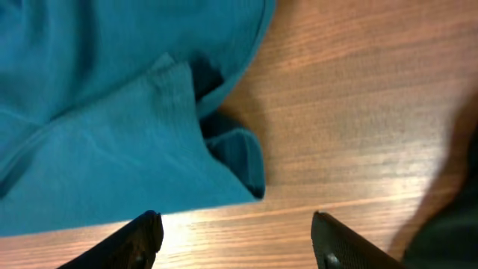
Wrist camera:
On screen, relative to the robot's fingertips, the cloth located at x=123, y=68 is higher.
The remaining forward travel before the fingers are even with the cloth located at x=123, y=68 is 13.3 centimeters.
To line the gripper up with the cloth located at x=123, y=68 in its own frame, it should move 9.5 centimeters to the left and 3.7 centimeters up.
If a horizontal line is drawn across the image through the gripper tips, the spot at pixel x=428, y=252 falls below it.
